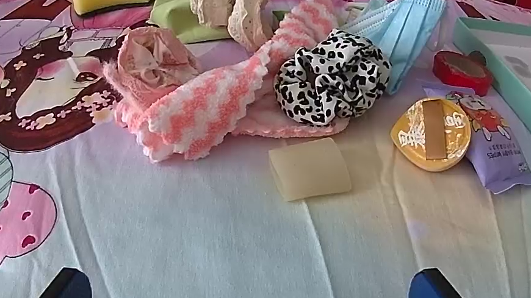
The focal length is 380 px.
Is the beige foam block at (306,170)'s width under 2.4 inches?
Answer: yes
Ranking the blue face mask at (401,27) and the beige foam block at (306,170) by distance from the camera, which comes out farther?
Answer: blue face mask
How far is the blue face mask at (401,27) from the beige foam block at (306,170)? I need it in inches. Leave out the unit.
Answer: 5.7
